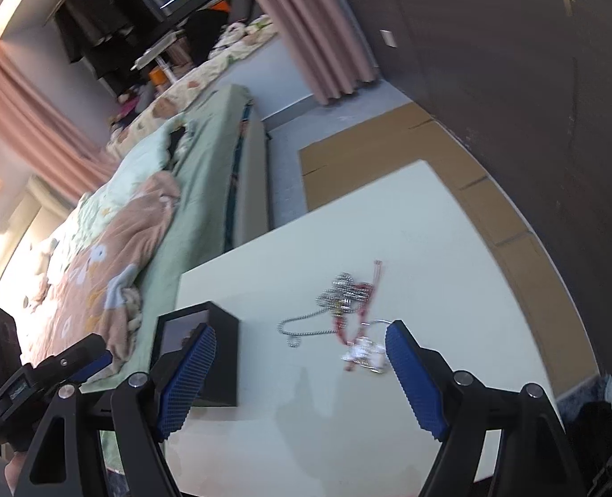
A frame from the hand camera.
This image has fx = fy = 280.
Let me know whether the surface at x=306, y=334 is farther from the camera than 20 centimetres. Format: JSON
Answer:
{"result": true}
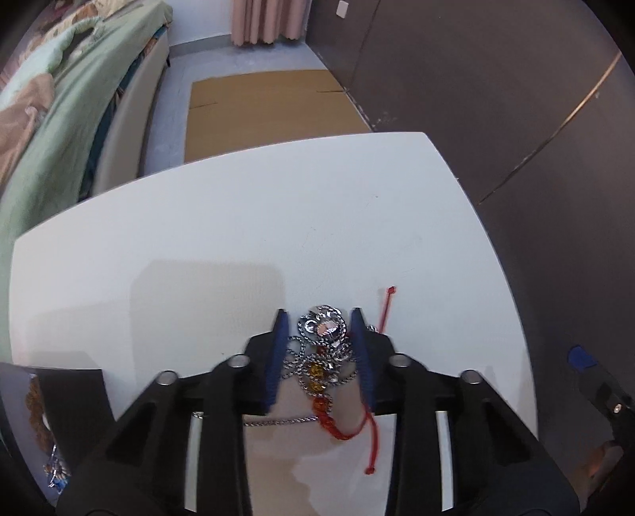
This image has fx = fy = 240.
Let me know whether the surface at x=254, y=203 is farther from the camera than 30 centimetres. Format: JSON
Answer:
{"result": false}
